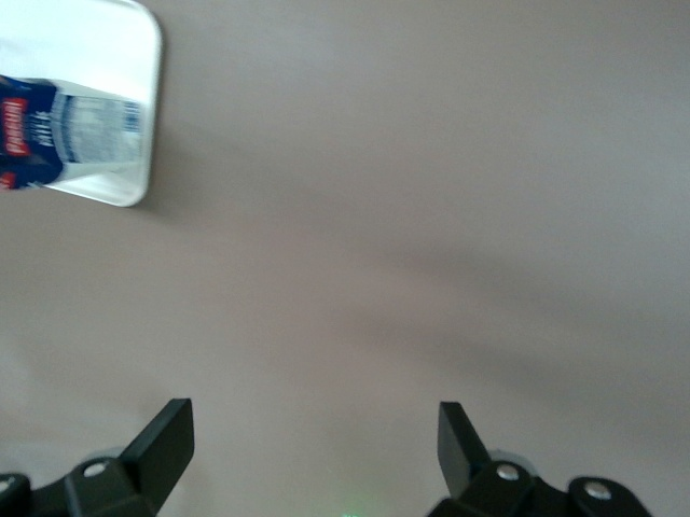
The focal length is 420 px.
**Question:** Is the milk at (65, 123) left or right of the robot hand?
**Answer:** Left

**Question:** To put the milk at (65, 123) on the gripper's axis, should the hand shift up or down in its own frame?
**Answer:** Up

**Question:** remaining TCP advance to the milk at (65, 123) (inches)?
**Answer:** 8.6 inches

